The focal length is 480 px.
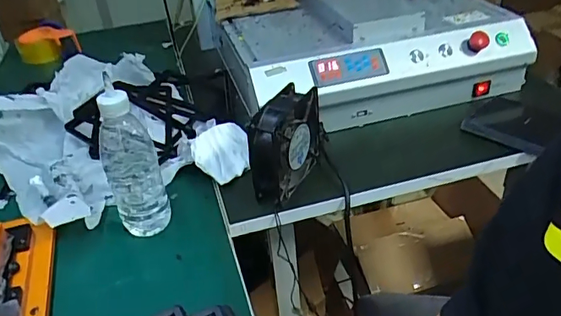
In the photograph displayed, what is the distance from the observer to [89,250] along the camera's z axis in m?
0.557

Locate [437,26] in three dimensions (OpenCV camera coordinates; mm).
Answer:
(241, -202, 734)

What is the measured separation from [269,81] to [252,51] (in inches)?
2.31

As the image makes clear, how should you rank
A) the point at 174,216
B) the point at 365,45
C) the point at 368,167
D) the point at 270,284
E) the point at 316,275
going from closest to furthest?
the point at 174,216, the point at 365,45, the point at 368,167, the point at 270,284, the point at 316,275

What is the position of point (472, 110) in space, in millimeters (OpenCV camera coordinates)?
(306, -76, 760)

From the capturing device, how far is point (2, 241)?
534 mm

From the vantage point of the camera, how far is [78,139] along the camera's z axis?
0.720 meters

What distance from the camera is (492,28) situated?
0.718 m

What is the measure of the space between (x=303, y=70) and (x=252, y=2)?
0.583 ft

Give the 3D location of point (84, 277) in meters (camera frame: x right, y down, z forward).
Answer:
(-0.221, 0.134, 0.538)

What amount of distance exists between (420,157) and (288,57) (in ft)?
0.955

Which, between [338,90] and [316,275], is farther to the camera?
[316,275]

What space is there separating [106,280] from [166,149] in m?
0.214

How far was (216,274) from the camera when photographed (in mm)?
555

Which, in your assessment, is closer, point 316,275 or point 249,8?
point 249,8

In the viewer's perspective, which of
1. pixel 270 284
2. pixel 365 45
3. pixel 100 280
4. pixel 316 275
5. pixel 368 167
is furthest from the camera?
pixel 316 275

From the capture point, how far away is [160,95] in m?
0.784

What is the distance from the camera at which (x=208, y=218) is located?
0.614 m

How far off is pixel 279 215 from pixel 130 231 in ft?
0.615

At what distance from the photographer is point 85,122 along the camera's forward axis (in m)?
0.708

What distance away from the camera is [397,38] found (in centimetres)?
70.0

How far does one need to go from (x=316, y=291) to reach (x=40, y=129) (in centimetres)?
78.0
